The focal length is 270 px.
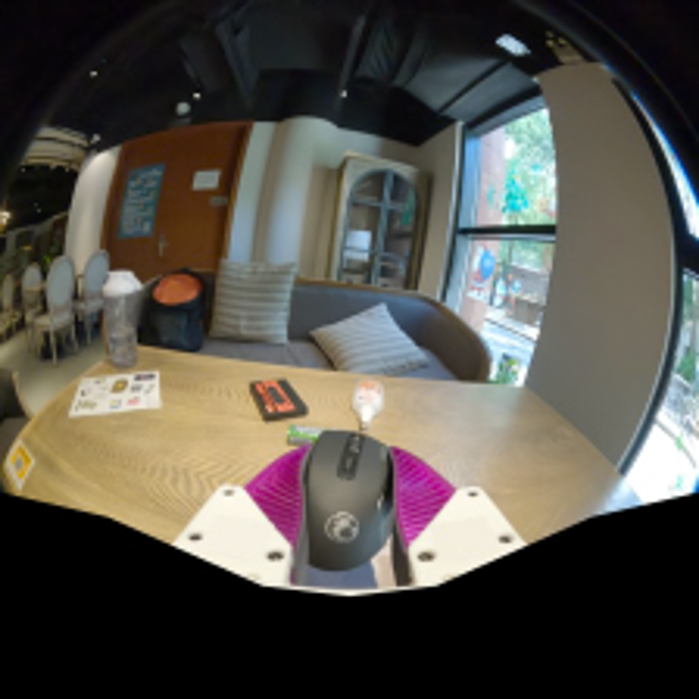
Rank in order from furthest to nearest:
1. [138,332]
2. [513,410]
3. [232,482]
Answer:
[138,332] → [513,410] → [232,482]

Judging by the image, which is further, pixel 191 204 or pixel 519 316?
pixel 191 204

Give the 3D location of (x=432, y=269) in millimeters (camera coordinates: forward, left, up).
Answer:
(2307, -736, 705)

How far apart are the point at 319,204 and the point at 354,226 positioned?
51.7cm

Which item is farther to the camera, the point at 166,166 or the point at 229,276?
the point at 166,166

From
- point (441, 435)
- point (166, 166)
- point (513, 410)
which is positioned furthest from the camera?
point (166, 166)

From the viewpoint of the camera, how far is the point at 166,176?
2092mm

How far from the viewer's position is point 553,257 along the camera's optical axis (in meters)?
0.972

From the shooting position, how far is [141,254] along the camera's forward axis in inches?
94.31

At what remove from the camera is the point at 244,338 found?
1346 millimetres

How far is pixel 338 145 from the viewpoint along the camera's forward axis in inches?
89.79

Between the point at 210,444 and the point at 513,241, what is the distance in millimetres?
1870

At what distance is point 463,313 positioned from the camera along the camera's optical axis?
6.760ft

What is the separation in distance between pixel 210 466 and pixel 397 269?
2539 millimetres

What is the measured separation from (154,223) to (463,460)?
3521mm

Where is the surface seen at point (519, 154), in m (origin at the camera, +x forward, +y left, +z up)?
(1.189, -1.148, 1.314)

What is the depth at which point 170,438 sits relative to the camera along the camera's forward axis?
1.089ft

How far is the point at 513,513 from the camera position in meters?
0.274

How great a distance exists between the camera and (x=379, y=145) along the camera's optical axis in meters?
2.344

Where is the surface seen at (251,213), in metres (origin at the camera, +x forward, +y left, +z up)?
(2.461, 1.026, 1.400)

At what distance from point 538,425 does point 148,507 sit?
2.441 ft

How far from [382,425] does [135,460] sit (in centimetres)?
41.3
